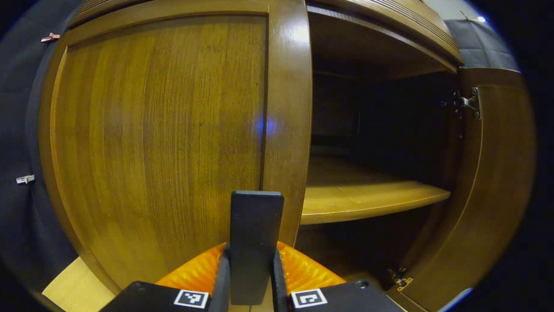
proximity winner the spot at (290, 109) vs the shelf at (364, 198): spot at (290, 109)
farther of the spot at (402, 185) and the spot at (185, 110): spot at (402, 185)
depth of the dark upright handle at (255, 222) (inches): 4.2
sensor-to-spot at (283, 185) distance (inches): 5.8
